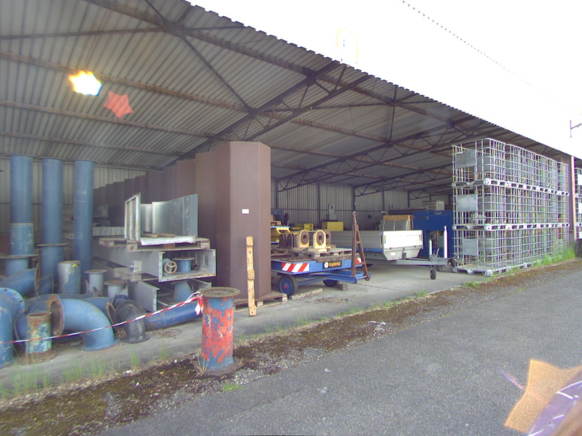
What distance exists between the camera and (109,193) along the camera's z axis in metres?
12.0

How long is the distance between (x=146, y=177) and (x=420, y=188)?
2736 centimetres

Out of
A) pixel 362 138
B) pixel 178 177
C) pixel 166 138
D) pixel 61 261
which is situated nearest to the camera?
pixel 61 261

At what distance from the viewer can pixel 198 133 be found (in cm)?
1345

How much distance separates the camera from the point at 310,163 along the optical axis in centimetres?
2015

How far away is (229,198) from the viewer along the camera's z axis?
594 cm

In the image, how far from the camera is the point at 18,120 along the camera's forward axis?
11.1 m

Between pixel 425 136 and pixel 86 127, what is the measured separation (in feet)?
45.1

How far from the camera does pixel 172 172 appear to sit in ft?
27.2

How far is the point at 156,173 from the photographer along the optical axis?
353 inches

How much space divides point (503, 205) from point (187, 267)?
10.1 metres

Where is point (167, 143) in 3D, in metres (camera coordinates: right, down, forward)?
(-5.08, -2.94, 14.64)

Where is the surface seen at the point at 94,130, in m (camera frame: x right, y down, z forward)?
(-6.98, -3.00, 12.55)

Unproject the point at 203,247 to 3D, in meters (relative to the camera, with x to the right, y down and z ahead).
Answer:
(-1.36, 0.44, 5.54)

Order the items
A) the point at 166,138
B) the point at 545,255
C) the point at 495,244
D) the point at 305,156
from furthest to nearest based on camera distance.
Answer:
1. the point at 305,156
2. the point at 166,138
3. the point at 545,255
4. the point at 495,244

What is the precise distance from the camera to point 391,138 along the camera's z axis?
1639 centimetres

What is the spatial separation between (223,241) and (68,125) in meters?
9.28

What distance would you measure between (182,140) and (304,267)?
32.6 ft

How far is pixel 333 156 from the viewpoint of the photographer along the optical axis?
62.4ft

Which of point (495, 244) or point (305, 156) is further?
point (305, 156)

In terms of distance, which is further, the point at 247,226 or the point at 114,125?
the point at 114,125

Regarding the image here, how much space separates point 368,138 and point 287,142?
3.70 meters

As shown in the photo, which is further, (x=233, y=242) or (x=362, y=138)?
(x=362, y=138)
